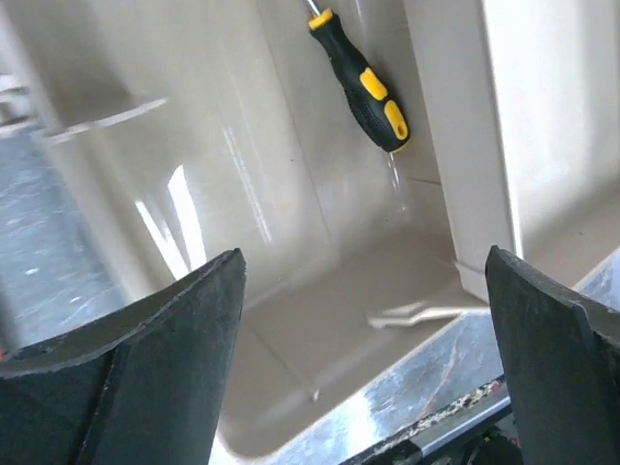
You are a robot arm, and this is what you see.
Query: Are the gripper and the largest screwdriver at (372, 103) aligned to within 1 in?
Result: No.
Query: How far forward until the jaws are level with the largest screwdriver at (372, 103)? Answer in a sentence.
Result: Depth-wise, along the approach, the largest screwdriver at (372, 103) lies in front of the fingers by 16.5 cm.
